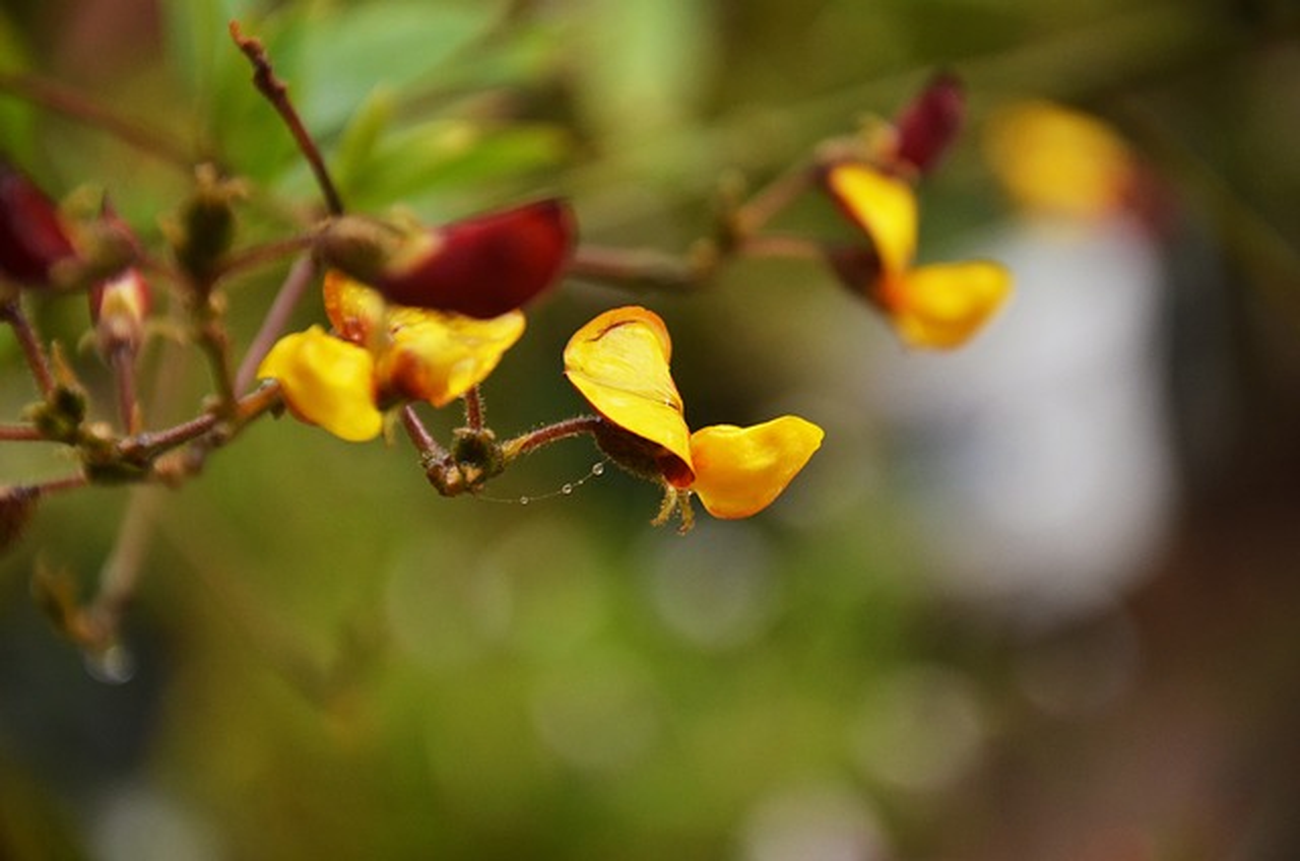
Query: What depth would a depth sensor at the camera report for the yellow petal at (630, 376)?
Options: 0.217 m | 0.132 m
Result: 0.132 m
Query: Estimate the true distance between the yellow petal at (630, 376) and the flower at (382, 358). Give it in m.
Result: 0.015 m
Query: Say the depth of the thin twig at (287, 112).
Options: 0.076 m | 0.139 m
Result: 0.139 m
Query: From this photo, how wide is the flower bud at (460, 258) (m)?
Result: 0.005 m
